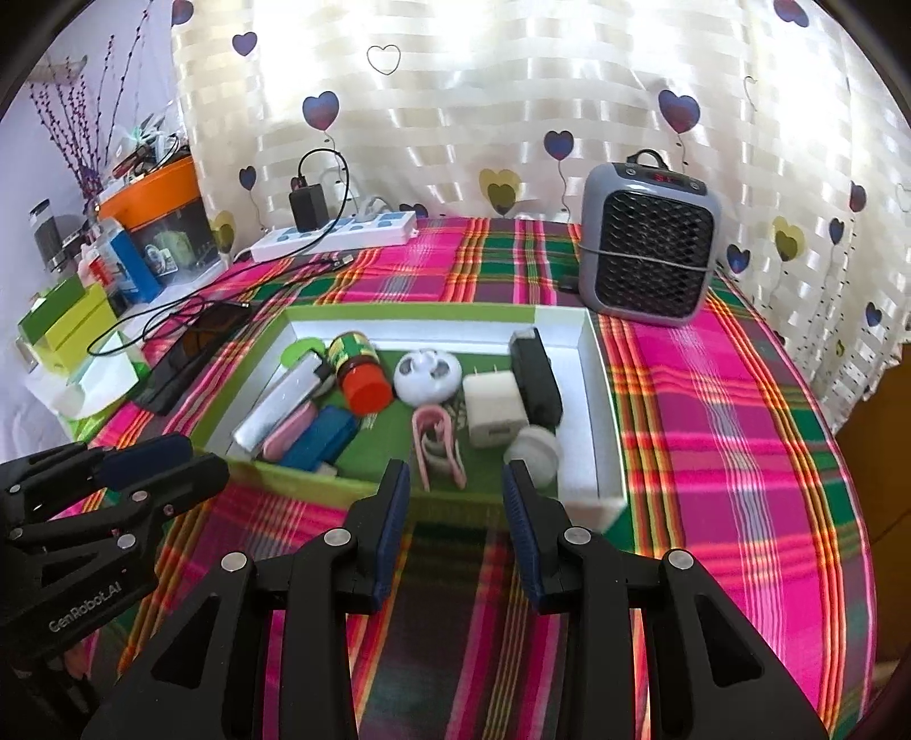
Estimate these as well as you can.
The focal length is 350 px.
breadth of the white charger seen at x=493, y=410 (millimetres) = 32
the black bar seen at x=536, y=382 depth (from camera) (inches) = 7.6
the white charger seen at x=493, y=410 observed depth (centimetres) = 18.9
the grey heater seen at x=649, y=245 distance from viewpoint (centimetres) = 22.0
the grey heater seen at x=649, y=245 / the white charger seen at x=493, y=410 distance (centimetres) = 17.6
